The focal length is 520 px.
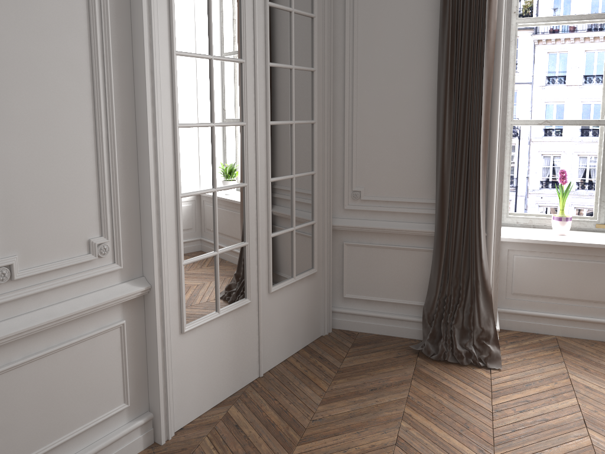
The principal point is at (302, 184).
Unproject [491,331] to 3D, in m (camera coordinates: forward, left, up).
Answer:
(3.32, -1.20, -0.93)

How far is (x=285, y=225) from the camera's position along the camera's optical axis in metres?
3.24

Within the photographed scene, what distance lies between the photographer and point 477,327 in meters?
3.36

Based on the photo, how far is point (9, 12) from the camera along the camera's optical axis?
1840 millimetres

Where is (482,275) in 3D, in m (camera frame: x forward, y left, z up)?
(3.37, -1.16, -0.59)

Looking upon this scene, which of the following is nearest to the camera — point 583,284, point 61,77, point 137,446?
point 61,77

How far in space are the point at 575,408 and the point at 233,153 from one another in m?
2.27

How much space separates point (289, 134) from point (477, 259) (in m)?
1.43

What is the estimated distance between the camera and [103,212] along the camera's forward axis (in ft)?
7.22

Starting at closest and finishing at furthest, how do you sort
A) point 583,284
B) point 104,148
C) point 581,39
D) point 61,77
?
1. point 61,77
2. point 104,148
3. point 583,284
4. point 581,39

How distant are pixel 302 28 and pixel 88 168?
166 centimetres

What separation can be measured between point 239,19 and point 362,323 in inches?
88.4

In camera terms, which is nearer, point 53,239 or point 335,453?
point 53,239

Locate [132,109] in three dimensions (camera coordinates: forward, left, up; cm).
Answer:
(230, 75, 33)

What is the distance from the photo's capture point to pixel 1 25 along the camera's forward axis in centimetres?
182

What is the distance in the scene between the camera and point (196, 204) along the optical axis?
2.59 meters

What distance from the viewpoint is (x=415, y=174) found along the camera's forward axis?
3.52m

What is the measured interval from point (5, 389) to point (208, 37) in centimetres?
174

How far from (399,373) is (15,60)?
260 centimetres

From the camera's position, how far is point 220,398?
9.32 feet

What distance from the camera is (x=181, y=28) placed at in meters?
2.43

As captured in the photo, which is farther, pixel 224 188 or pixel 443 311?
pixel 443 311

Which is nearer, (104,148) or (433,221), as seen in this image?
(104,148)
